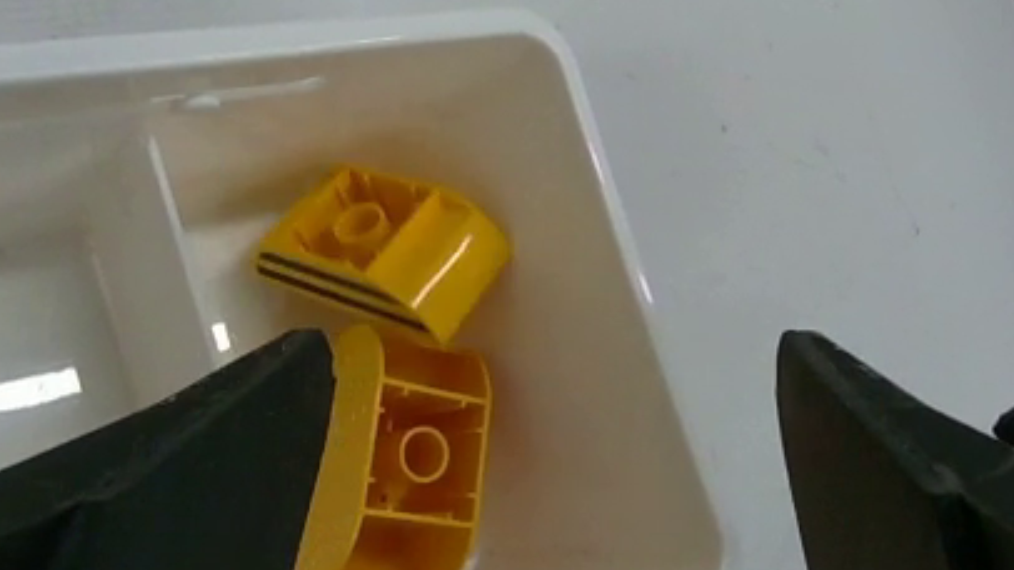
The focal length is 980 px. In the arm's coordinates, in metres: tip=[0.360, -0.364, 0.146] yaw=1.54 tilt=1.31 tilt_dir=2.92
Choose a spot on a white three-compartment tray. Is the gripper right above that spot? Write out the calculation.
White three-compartment tray: pixel (36, 218)
Where the gripper would land: (273, 459)
Offset right in the image ~ -0.066 m
Offset up in the image ~ 0.044 m
Image right, in the arm's axes = (cos(yaw), sin(yaw)) = (cos(1.54), sin(1.54)) = (0.031, 1.000)
Image up, in the arm's axes = (-sin(yaw), cos(yaw)) = (-1.000, 0.031)
Move = offset right * image right + offset up * image up = -0.066 * (0.031, 1.000) + 0.044 * (-1.000, 0.031) = (-0.046, -0.065) m
Goal = tip + move = (0.360, -0.364) + (-0.046, -0.065) = (0.314, -0.429) m
Length of the move = sqrt((-0.046)**2 + (-0.065)**2) = 0.080 m
Lined up (within 0.02 m)? 0.080 >= 0.02, so no
